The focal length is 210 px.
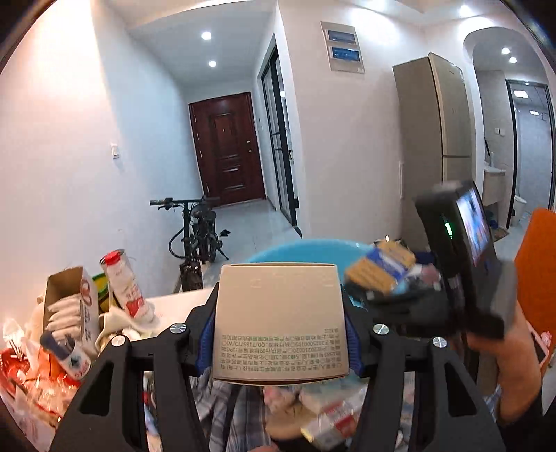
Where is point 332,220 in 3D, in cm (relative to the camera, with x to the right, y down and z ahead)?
(45.3, -9.4, 170.0)

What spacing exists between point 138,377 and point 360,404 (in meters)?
0.213

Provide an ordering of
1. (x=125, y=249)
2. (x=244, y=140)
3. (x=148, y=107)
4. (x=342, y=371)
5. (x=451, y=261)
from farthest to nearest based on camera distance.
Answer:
(x=244, y=140) → (x=148, y=107) → (x=125, y=249) → (x=451, y=261) → (x=342, y=371)

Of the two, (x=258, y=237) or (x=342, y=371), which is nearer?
(x=342, y=371)

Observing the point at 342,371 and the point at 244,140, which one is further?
the point at 244,140

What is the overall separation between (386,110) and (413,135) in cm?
31.3

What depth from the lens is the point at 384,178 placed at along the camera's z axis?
1.641 m

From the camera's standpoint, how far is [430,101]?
3.418 ft

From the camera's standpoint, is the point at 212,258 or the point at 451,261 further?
the point at 212,258

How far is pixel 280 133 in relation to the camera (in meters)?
2.352

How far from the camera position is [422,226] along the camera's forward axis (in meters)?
1.554

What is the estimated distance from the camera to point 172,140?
7.405 ft

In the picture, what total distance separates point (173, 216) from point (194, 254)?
0.783 meters

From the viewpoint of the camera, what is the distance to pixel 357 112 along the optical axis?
4.576 feet

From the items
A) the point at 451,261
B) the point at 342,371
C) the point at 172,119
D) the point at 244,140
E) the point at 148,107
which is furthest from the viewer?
the point at 244,140

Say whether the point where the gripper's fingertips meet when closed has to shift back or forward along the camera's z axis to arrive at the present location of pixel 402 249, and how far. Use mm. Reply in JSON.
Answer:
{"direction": "forward", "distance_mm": 96}

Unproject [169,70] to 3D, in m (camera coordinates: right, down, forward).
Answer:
(-1.488, -2.251, 2.040)

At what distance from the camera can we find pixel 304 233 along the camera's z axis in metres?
1.918

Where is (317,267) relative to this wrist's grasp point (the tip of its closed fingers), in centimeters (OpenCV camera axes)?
(1.9, -1.9, -3.4)

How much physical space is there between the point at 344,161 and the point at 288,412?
1.622 m

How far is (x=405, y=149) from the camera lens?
1.512 metres

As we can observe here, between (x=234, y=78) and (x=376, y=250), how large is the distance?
405.7cm

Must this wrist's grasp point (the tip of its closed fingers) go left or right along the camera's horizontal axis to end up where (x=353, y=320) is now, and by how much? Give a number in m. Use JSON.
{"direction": "right", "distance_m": 0.031}

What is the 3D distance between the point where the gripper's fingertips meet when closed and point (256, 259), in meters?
0.307

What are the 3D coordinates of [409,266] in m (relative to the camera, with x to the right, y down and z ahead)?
(0.149, 0.039, 0.205)

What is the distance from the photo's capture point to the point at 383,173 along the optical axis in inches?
63.81

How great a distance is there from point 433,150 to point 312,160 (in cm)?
97.6
